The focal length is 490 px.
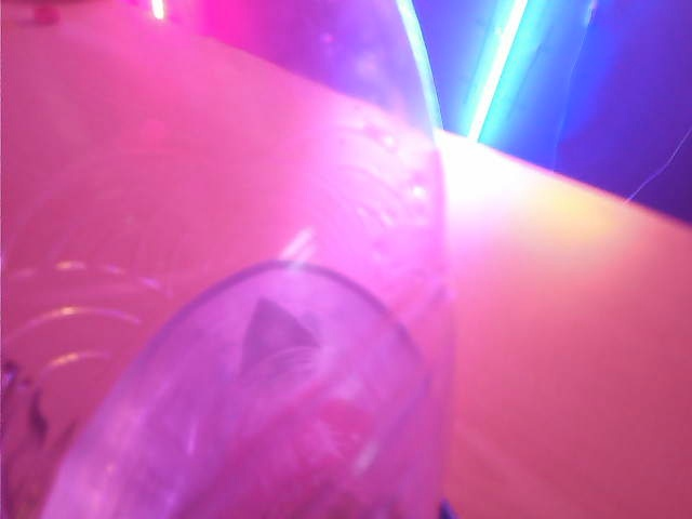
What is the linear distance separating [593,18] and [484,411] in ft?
4.90

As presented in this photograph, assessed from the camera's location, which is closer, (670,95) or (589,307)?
(589,307)

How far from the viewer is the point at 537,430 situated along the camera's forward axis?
31.0 centimetres

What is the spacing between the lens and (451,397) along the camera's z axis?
0.32 meters

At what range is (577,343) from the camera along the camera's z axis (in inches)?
14.57

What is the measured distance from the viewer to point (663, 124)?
1463mm

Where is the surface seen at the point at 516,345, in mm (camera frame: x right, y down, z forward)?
(120, 64, 360)

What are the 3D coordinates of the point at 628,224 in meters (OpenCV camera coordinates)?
(0.278, -0.034, 0.497)

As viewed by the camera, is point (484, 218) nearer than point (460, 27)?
Yes

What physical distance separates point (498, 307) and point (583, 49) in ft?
4.60

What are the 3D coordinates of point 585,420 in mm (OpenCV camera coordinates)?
(151, 105, 321)

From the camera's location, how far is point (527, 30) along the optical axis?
1533mm

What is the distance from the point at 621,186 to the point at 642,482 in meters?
1.55

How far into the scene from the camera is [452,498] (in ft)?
0.89

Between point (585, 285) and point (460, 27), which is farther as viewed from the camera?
point (460, 27)

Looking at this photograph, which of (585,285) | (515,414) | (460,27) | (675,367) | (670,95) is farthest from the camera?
(460,27)

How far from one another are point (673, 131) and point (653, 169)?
128 mm

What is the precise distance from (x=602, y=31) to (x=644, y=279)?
1288 millimetres

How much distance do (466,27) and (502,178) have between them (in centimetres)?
129.3

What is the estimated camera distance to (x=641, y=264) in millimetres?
452

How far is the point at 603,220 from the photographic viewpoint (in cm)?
49.8

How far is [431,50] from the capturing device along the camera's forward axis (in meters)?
1.71

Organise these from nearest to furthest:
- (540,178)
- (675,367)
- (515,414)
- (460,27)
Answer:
(515,414) → (675,367) → (540,178) → (460,27)
